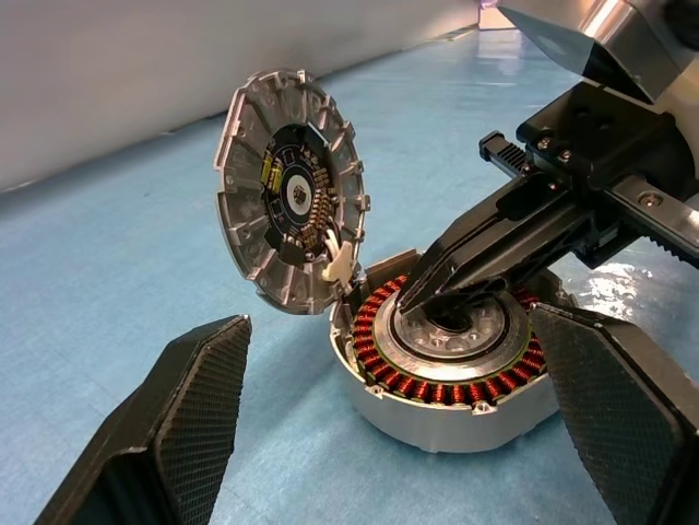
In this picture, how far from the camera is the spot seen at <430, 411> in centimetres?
13.3 cm

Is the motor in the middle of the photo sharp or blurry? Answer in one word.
Sharp

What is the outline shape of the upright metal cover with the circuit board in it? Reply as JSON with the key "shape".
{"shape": "round"}

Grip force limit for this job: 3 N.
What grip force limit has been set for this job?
The grip force limit is 3 N.

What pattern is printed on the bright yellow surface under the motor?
The surface is blue, not yellow.

